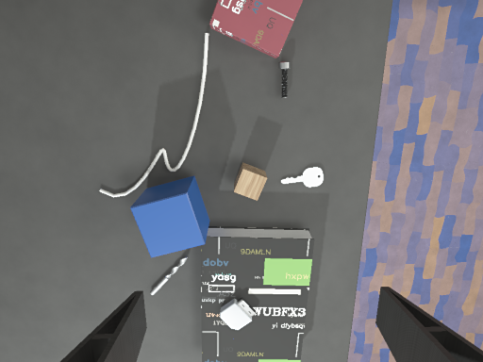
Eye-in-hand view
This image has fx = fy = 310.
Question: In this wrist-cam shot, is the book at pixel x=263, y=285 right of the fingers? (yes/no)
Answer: yes

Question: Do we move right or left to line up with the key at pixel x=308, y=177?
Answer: right

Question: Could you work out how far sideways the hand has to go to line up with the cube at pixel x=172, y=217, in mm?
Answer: left: 75 mm

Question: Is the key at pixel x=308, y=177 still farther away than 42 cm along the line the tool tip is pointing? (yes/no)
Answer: no

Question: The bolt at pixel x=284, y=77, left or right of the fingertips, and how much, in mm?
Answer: right: 47 mm

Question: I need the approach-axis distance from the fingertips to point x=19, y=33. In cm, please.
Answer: approximately 27.6 cm

